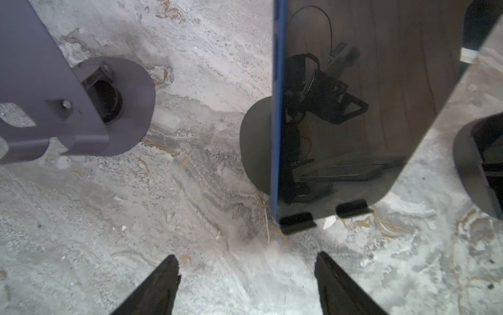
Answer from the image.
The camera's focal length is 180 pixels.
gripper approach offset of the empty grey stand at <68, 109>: 4.7cm
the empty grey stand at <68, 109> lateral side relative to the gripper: Left
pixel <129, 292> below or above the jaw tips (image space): Below
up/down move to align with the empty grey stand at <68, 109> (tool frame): 6.7cm up
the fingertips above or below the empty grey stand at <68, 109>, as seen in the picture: Below
